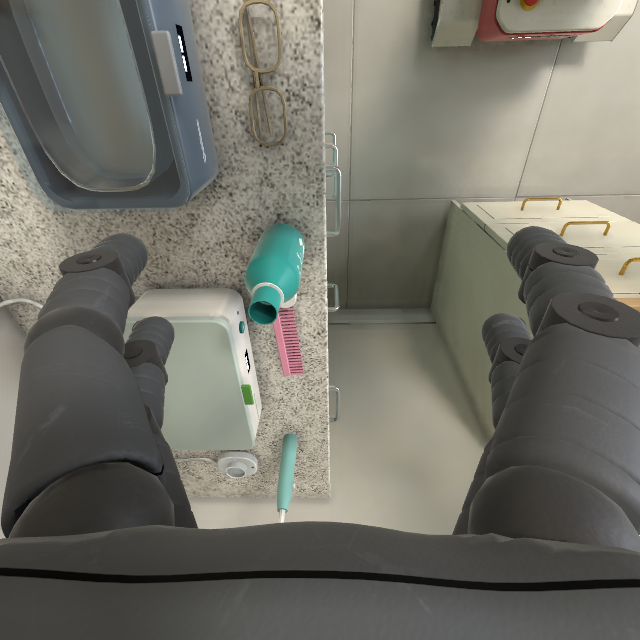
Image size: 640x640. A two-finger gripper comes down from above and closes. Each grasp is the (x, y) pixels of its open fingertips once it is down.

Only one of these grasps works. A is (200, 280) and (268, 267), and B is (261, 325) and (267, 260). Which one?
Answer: B

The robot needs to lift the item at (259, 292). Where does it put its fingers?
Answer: [[239, 285], [296, 299]]

